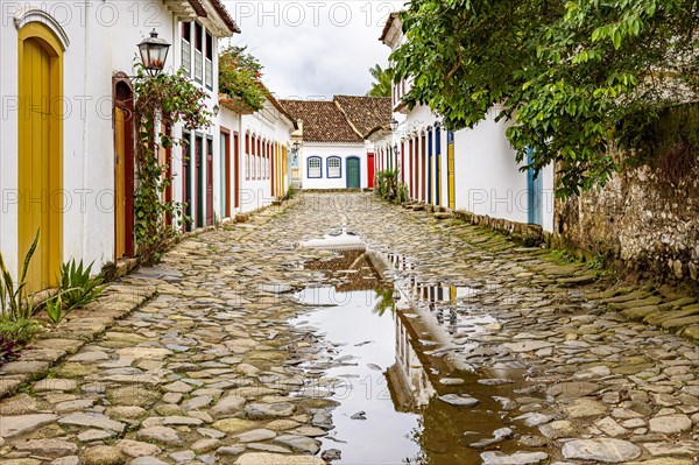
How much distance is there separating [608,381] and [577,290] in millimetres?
3760

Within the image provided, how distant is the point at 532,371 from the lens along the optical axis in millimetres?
5859

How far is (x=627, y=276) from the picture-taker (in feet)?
29.6

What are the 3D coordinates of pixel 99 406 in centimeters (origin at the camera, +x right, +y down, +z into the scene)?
(-159, 111, 486)

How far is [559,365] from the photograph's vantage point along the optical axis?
236 inches

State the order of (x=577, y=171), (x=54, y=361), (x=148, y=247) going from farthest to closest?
(x=148, y=247) → (x=577, y=171) → (x=54, y=361)

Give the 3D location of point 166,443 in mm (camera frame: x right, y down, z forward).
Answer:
(-1026, 1179, 4262)

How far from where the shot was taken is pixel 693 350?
613 cm

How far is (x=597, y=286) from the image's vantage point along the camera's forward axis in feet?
30.3

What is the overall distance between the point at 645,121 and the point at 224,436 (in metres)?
5.92

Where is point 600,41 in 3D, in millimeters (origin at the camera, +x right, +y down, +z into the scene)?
(2005, -1525, 6086)

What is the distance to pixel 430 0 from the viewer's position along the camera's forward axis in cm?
693

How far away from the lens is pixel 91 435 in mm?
4301

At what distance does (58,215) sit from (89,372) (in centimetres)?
295

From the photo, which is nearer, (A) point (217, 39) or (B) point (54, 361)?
(B) point (54, 361)

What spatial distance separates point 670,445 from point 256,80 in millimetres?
19068

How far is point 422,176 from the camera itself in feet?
86.4

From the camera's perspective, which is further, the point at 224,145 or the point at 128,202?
the point at 224,145

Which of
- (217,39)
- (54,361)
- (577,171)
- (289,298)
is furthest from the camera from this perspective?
(217,39)

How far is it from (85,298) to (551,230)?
764 centimetres

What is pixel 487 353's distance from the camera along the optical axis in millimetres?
6426

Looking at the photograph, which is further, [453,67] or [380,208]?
[380,208]

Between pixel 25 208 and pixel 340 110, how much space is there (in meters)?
47.6
